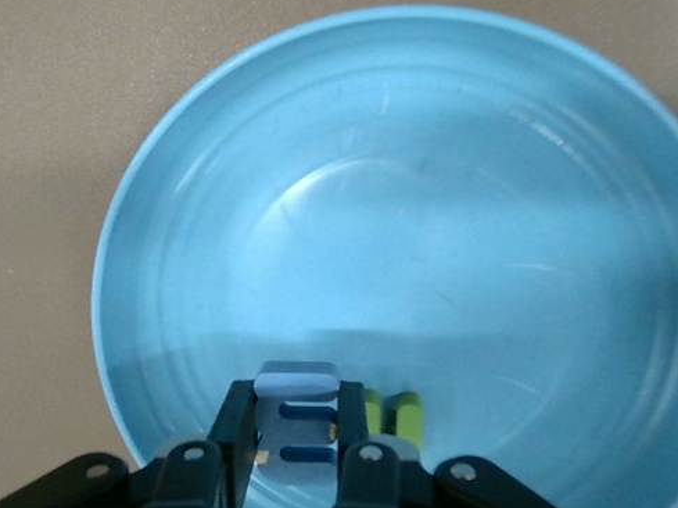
40 cm: is the spot at (530, 168) farther than that from the camera?
no
Is a blue plate visible?
yes
How far back from the lens is the spot at (294, 133)?
around 17.3 cm
